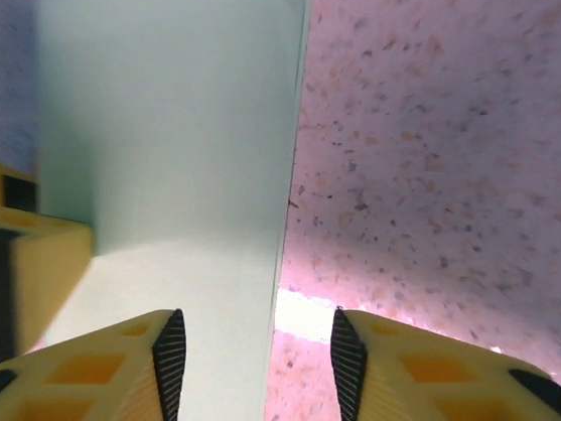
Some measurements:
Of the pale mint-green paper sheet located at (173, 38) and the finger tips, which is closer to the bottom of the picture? The finger tips are closer to the bottom edge than the pale mint-green paper sheet located at (173, 38).
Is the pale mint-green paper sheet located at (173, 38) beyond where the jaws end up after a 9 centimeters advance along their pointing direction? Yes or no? No.
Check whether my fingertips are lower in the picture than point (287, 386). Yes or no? No.
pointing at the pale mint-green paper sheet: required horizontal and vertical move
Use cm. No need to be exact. Move 3 centimeters left and 6 centimeters up.
